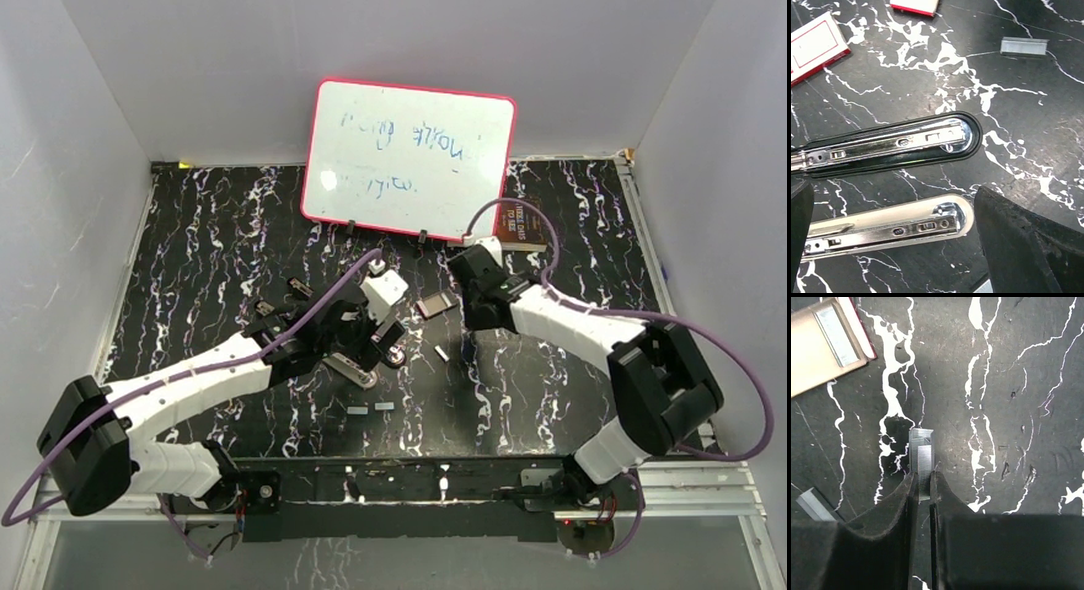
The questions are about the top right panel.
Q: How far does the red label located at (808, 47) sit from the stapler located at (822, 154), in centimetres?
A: 9.9 cm.
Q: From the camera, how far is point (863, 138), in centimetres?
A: 23.6 cm.
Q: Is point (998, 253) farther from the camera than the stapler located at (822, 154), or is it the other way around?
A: The stapler located at (822, 154).
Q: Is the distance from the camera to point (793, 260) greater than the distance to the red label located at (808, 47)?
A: No.
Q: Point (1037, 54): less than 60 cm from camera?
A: Yes.
